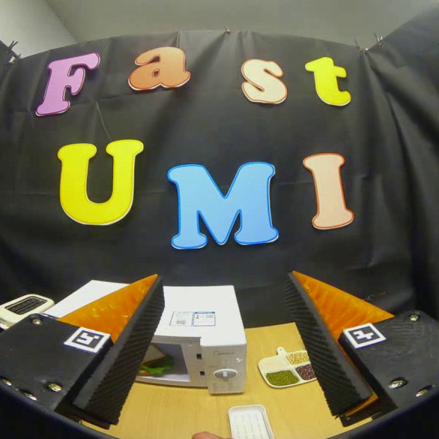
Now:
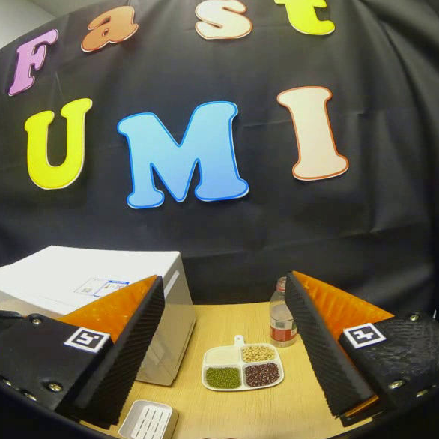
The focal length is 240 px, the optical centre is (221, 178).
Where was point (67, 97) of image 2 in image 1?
[112, 133]
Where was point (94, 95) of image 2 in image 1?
[144, 138]
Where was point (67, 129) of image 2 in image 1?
[113, 168]
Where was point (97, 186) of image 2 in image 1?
[138, 226]
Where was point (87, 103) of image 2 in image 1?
[137, 145]
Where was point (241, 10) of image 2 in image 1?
[279, 74]
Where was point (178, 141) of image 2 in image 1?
[224, 194]
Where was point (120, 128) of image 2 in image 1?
[170, 175]
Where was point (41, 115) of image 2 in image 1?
[80, 147]
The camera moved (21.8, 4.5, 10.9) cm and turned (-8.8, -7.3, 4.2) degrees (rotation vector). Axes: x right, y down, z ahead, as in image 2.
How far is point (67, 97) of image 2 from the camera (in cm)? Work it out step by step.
Same point in image 1: (112, 133)
Lens distortion: too large to triangulate
Depth by eye: about 62.9 cm
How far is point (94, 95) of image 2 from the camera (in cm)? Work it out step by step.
Same point in image 1: (144, 138)
Lens distortion: too large to triangulate
Depth by eye: about 62.6 cm
